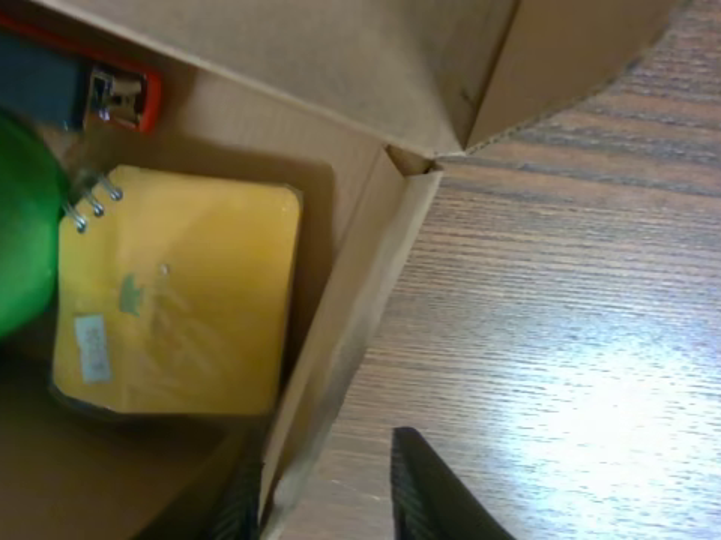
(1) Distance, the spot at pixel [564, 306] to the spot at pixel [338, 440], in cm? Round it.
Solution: approximately 10 cm
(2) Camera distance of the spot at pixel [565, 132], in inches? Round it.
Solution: approximately 6 in
